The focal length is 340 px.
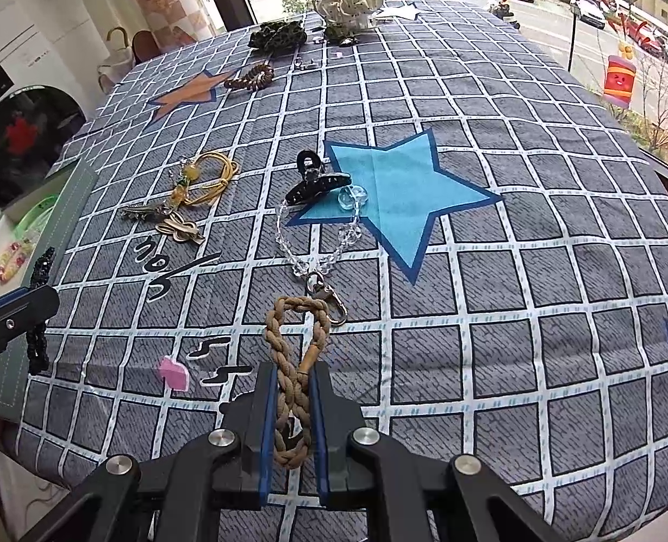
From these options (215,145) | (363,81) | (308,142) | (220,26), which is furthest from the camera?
(220,26)

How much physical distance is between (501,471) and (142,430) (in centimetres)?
18.4

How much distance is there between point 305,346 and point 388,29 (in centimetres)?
47.0

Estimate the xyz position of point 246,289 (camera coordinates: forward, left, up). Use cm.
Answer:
(18.7, 5.0, -1.1)

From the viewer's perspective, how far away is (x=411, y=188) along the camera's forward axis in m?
0.209

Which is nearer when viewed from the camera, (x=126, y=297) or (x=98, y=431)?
(x=98, y=431)

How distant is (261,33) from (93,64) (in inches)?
45.64

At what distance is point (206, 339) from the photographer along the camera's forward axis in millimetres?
173

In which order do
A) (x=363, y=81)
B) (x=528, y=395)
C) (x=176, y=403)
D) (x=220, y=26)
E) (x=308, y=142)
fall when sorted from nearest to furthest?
(x=528, y=395) < (x=176, y=403) < (x=308, y=142) < (x=363, y=81) < (x=220, y=26)

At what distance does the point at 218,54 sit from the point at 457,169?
0.486m

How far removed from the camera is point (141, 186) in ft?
0.901

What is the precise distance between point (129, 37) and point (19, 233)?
3.696 feet

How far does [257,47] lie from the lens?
40.1 centimetres

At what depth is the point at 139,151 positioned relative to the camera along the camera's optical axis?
0.317 meters

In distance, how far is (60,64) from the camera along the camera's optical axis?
0.754 m

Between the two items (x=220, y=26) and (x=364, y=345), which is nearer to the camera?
(x=364, y=345)

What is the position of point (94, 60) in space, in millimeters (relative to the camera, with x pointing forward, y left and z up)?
(920, 952, 921)

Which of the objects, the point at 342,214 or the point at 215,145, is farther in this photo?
the point at 215,145

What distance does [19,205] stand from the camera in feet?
1.008

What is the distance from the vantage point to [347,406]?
88 millimetres

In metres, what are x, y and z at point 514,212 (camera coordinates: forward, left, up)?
(0.186, -0.114, 0.038)

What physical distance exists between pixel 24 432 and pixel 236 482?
0.251 metres

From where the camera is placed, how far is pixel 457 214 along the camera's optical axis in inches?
7.59
